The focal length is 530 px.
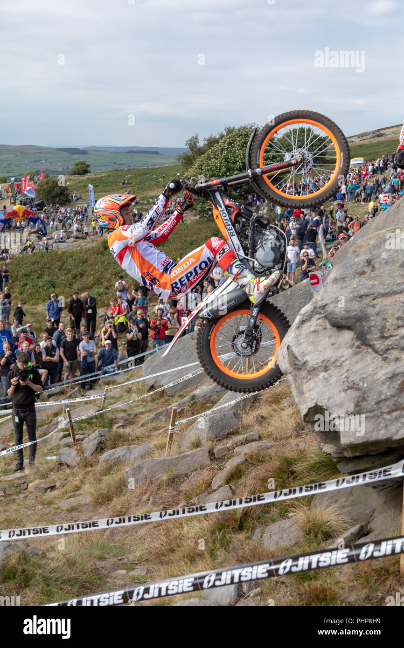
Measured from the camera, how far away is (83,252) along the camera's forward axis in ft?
121

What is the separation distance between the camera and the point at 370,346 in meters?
4.55

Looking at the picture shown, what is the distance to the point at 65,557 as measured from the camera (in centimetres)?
589

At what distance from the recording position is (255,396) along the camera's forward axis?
9.63m

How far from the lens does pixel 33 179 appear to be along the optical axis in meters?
64.4

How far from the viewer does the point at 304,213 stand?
20750 millimetres

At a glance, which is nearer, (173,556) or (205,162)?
(173,556)

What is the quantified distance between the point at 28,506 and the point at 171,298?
4451mm

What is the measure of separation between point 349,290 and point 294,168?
10.0ft

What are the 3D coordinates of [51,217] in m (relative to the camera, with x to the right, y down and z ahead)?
(-16.77, -11.94, 59.41)

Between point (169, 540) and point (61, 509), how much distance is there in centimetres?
299

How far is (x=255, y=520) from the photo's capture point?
5809 millimetres

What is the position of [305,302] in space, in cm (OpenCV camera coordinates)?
(216, -44, 1113)

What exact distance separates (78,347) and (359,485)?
10.8 m

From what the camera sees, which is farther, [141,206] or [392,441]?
[141,206]

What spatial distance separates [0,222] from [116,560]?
41.1m

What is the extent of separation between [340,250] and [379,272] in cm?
334

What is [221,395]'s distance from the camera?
11.1 meters

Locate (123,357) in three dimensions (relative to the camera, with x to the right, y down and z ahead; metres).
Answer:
(-2.53, 1.10, 17.27)

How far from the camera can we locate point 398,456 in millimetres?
4902

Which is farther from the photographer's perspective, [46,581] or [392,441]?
[46,581]

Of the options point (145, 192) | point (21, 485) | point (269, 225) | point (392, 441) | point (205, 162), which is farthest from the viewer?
point (145, 192)

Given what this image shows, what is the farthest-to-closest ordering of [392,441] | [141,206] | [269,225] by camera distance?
[141,206] > [269,225] > [392,441]
